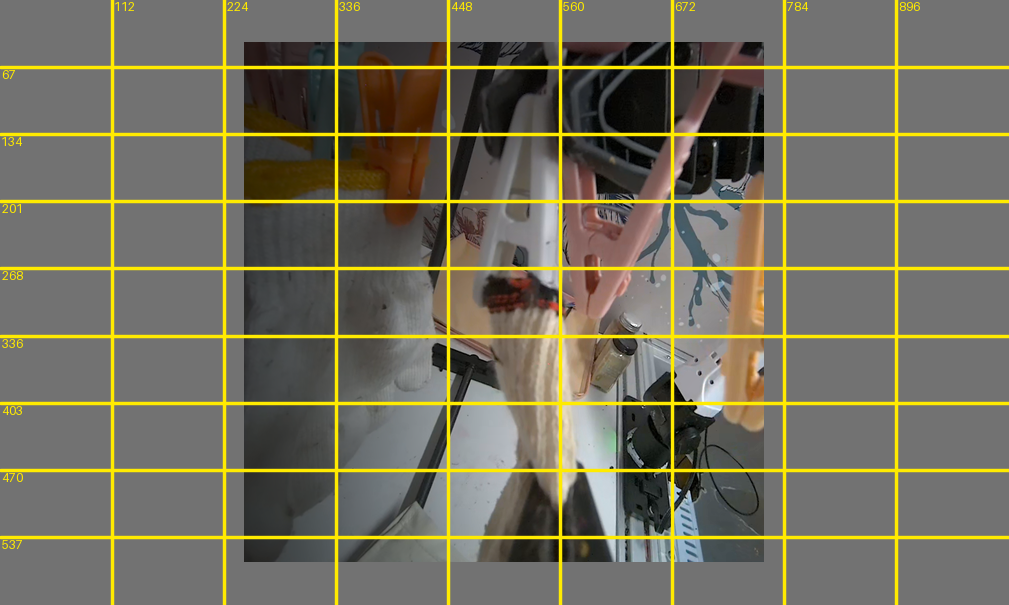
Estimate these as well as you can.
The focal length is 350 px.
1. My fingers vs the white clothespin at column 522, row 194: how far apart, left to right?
Left 0.8 cm.
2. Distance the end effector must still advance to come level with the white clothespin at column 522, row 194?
3.4 cm.
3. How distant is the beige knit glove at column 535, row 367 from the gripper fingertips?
3.6 cm.
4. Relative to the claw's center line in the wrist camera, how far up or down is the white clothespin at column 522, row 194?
Up 6.5 cm.
